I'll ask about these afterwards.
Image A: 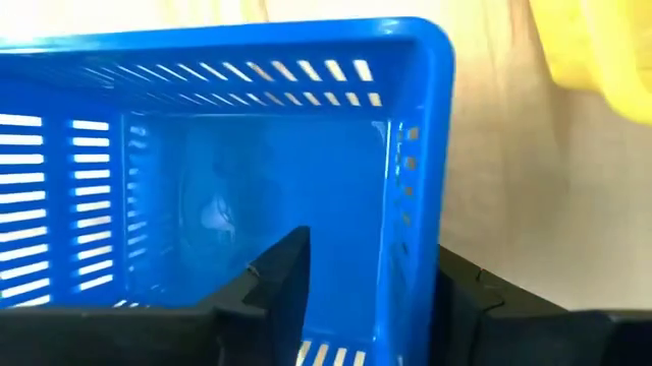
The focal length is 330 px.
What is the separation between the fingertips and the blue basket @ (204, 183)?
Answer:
about 8.1 centimetres
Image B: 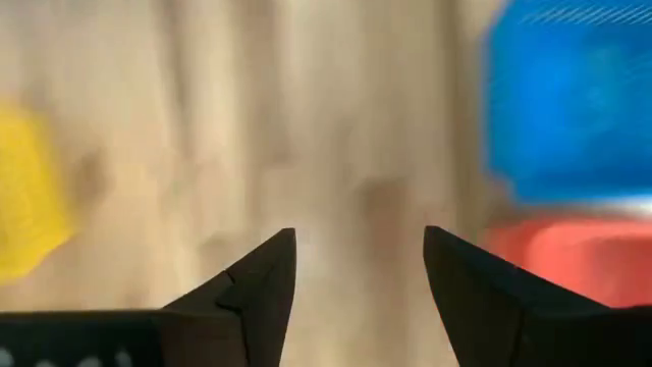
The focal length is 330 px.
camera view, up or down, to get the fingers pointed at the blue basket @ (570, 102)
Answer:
up
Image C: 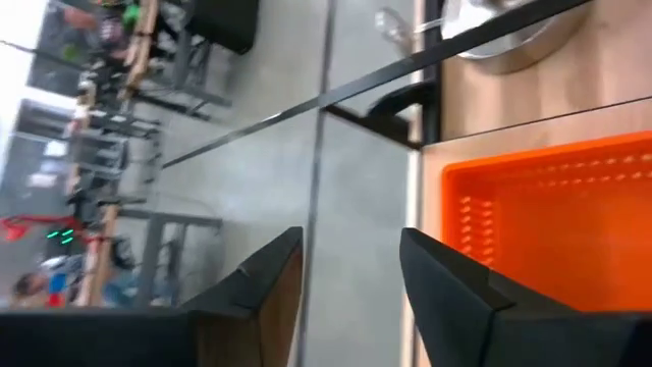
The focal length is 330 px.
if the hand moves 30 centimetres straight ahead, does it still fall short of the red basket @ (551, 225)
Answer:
no
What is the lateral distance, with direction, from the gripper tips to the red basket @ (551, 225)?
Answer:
14.9 centimetres right
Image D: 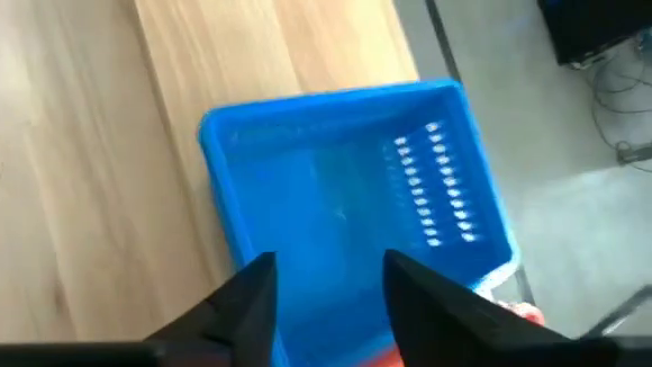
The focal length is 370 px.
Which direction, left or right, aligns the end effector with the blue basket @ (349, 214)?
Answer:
right
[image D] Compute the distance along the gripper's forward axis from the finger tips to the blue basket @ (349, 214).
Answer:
about 15.0 centimetres
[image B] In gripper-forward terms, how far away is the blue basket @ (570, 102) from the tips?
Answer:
about 15.7 centimetres
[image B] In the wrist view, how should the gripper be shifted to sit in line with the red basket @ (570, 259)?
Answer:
17.5 centimetres right, then 8.9 centimetres down
